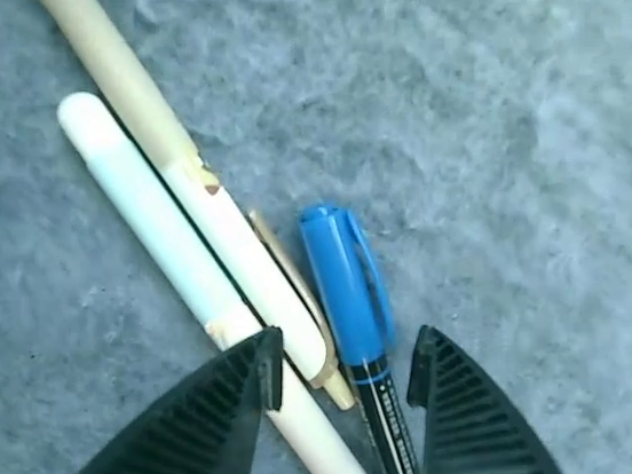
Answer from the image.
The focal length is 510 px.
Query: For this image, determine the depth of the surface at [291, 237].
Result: About 5.3 inches.
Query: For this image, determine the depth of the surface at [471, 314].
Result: About 5.4 inches.
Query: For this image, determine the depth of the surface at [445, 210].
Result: About 5.1 inches.
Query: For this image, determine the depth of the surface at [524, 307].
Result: About 5.3 inches.
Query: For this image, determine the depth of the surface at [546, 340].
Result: About 5.4 inches.
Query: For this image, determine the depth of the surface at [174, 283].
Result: About 5.1 inches.
